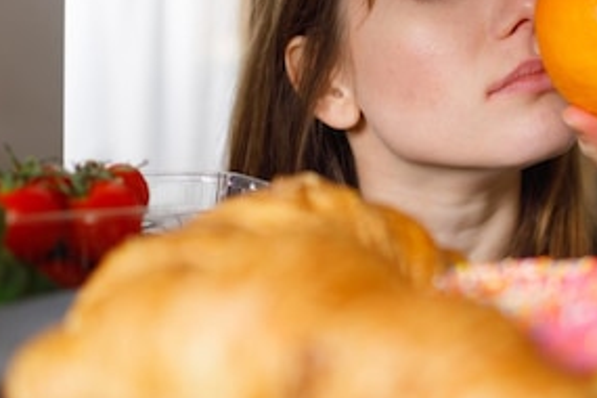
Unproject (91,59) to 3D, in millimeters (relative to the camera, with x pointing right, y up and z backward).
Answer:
(-614, 413, -3697)

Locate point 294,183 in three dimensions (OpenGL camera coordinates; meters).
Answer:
(0.00, 0.01, -0.57)

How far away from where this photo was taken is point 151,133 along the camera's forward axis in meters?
3.76

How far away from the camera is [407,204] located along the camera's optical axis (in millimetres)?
1395

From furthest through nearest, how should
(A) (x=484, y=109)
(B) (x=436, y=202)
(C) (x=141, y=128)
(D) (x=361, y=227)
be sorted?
(C) (x=141, y=128), (B) (x=436, y=202), (A) (x=484, y=109), (D) (x=361, y=227)

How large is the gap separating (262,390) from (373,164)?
1.06 m

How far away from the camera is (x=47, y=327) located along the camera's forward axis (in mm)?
541

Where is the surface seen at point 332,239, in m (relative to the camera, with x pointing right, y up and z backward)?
(0.01, -0.02, -0.46)

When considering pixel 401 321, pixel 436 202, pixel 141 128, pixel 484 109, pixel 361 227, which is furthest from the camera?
pixel 141 128

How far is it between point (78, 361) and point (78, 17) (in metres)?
3.41

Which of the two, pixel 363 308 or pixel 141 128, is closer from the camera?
pixel 363 308

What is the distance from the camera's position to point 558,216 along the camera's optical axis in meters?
1.48

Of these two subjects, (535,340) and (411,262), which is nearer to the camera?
(535,340)

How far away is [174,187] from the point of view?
3.24 ft

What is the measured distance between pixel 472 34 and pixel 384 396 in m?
0.84

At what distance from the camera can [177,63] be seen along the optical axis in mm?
3778

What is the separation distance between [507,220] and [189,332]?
1.09 meters

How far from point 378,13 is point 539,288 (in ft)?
2.61

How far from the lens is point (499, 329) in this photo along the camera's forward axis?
39 cm

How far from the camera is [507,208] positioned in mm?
1444

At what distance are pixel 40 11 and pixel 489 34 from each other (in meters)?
0.41

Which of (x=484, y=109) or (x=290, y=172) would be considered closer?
(x=484, y=109)

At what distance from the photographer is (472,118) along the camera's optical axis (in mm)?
1170
